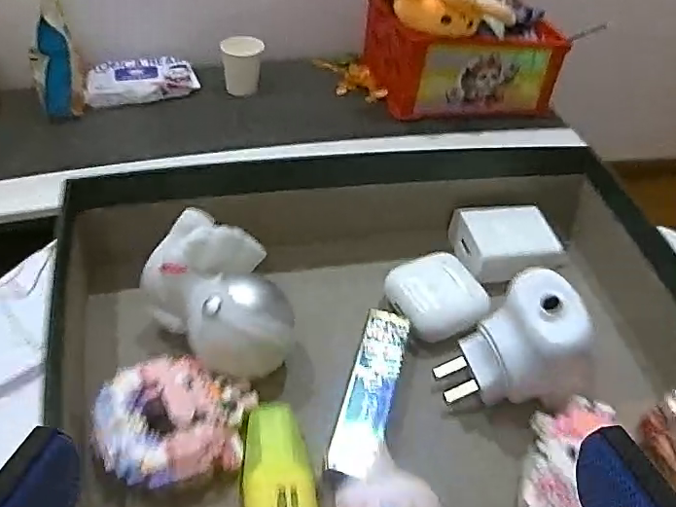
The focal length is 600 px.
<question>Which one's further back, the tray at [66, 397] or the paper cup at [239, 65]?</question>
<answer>The paper cup.</answer>
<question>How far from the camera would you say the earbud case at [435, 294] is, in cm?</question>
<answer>26.9 centimeters.</answer>
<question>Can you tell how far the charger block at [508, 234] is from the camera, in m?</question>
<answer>0.299 meters.</answer>
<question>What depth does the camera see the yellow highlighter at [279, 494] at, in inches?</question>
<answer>7.9 inches.</answer>
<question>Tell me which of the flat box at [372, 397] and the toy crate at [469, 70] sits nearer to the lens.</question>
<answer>The flat box.</answer>
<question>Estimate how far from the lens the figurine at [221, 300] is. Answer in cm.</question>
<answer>22.2 centimeters.</answer>
